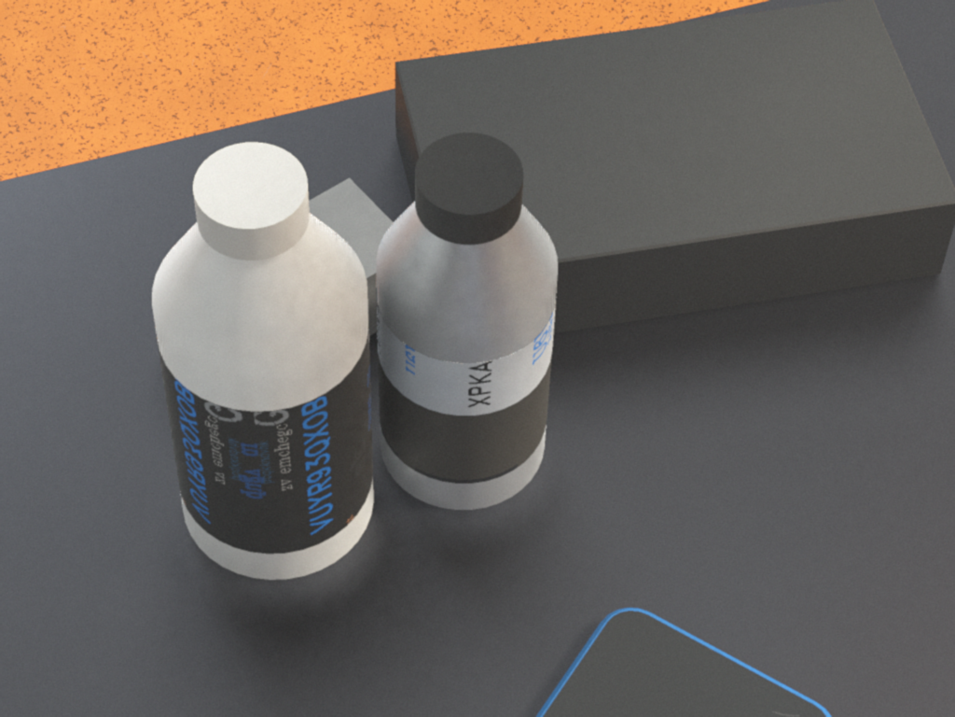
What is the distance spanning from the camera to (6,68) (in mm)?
1856

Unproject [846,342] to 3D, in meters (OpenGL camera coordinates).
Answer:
(0.123, 0.005, -0.770)

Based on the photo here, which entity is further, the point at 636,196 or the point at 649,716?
the point at 636,196

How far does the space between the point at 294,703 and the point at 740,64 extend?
0.270m

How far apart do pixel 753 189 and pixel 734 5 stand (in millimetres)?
1188

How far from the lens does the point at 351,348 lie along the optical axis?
2.103ft

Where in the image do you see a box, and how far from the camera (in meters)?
(703,157), 0.766 meters

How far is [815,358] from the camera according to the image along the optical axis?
30.16 inches

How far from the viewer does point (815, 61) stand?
793 mm

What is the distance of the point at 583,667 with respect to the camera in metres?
0.686

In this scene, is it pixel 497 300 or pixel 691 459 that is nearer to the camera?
pixel 497 300

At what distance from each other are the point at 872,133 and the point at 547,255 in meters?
0.162

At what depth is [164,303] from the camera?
63.5 centimetres

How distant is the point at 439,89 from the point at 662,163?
8.0 cm

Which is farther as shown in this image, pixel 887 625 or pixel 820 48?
pixel 820 48

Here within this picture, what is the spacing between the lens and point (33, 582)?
0.709m

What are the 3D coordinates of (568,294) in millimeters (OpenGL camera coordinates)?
(30, 21, -754)

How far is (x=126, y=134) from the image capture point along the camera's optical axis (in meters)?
1.817
